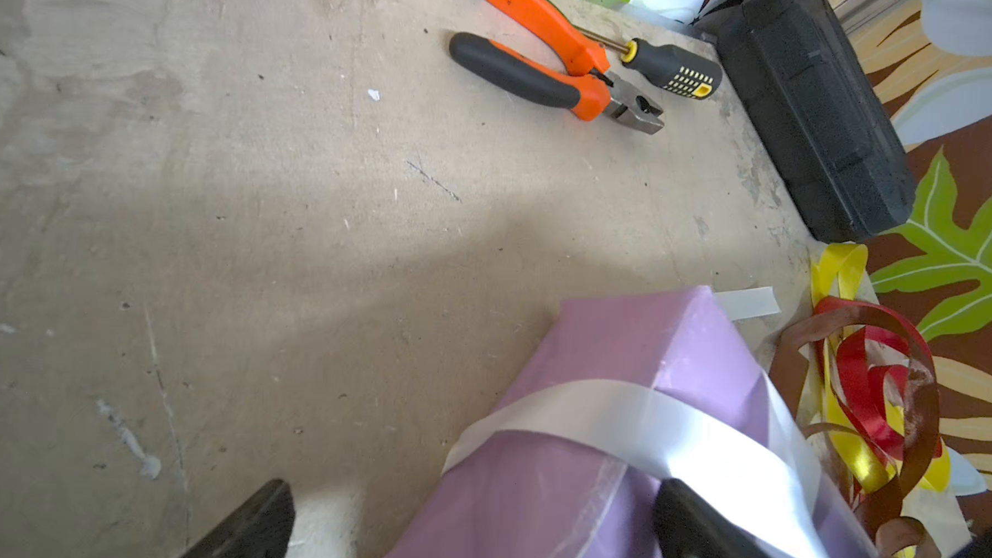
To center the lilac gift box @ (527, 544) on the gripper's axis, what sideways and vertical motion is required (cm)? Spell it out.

right one centimetre, then down zero centimetres

